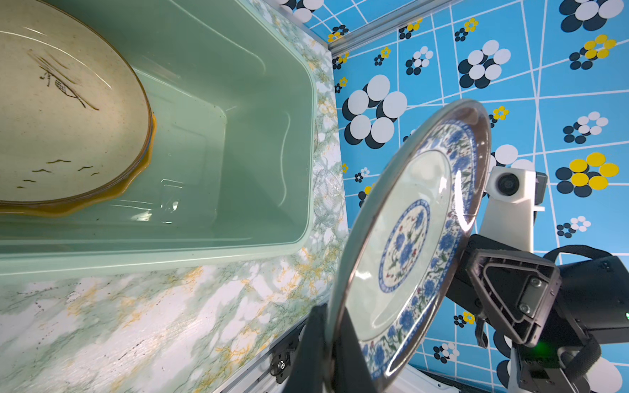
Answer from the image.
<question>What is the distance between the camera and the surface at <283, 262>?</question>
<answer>56.4 cm</answer>
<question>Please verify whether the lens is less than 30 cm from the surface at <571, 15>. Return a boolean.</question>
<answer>false</answer>
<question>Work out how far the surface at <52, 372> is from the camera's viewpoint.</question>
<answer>27.3 cm</answer>
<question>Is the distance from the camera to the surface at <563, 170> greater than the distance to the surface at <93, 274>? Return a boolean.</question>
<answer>true</answer>
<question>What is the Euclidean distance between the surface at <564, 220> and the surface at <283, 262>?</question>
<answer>65.8 cm</answer>
